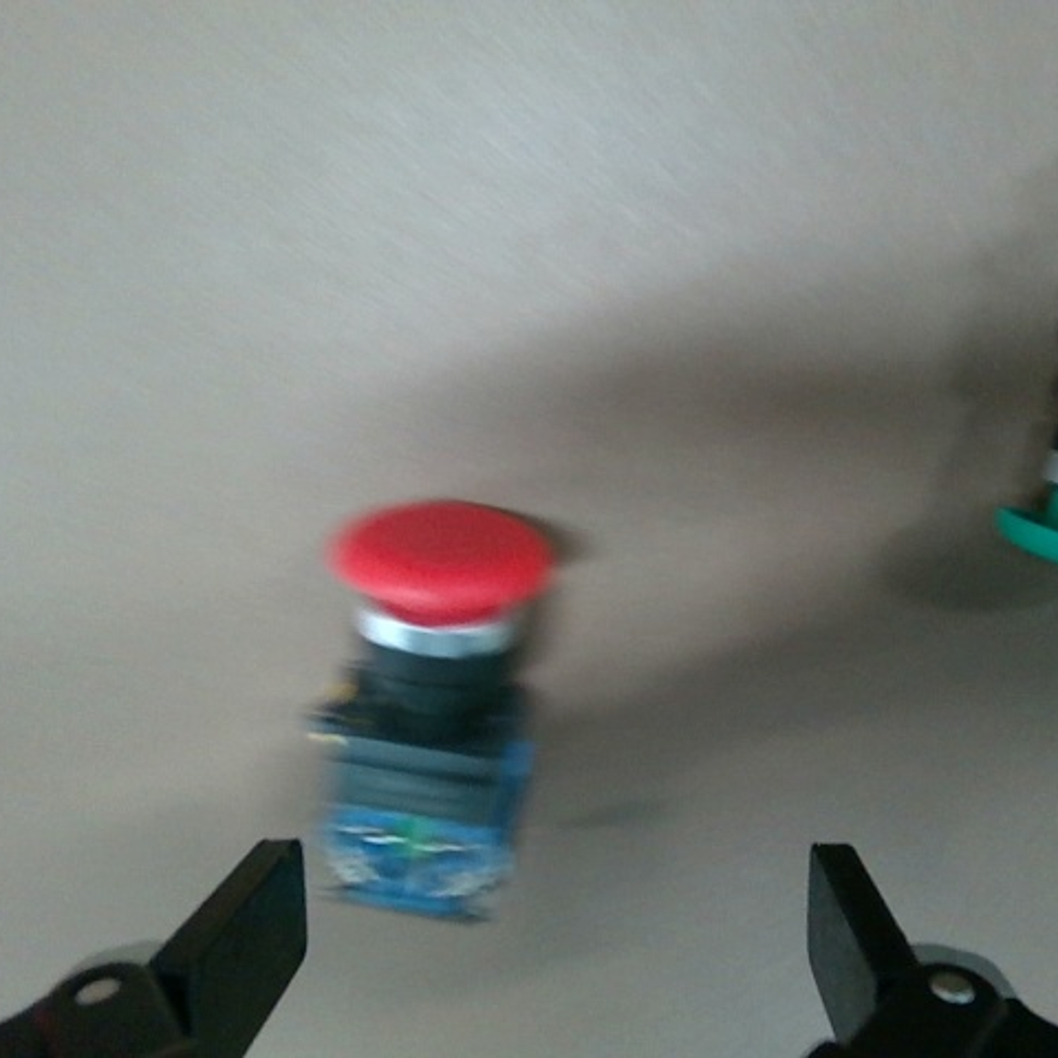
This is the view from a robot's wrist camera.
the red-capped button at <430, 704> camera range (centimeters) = 16
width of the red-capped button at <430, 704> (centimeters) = 4
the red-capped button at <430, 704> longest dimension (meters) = 0.08
